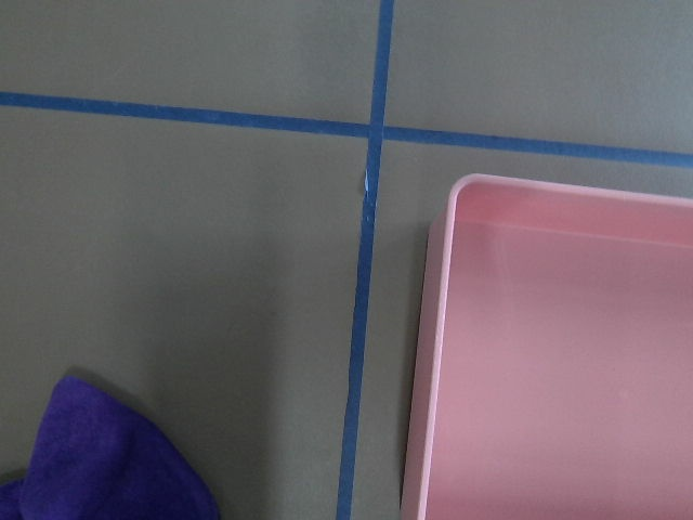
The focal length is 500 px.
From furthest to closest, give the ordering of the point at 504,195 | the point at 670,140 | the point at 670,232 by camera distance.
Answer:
1. the point at 670,140
2. the point at 670,232
3. the point at 504,195

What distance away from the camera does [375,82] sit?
36.8cm

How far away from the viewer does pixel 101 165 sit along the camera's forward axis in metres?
0.361

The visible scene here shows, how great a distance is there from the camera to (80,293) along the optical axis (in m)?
0.358

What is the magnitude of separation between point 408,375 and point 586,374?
127mm

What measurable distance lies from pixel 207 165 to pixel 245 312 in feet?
0.361

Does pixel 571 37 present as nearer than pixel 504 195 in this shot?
No

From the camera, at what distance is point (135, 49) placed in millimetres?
365

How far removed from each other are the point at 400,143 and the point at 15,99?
0.281 meters

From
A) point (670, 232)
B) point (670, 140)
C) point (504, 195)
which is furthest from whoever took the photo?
point (670, 140)

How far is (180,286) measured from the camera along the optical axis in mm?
359

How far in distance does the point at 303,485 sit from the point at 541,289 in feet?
0.723

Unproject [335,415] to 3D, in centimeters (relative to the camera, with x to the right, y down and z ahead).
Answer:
(-0.9, 11.2, 35.8)

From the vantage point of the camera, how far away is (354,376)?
1.179 ft

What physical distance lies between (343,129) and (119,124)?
0.162 metres

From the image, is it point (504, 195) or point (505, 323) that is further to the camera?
point (505, 323)

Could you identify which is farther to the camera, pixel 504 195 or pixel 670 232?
pixel 670 232

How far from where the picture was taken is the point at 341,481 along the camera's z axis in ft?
1.170

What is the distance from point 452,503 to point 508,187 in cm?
22.8

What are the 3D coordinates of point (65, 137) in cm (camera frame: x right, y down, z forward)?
(-20.4, -8.8, 36.1)

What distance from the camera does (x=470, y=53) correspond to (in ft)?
1.215

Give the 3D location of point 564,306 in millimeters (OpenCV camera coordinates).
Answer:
(156, 34, 360)

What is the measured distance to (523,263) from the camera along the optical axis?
36.0 centimetres
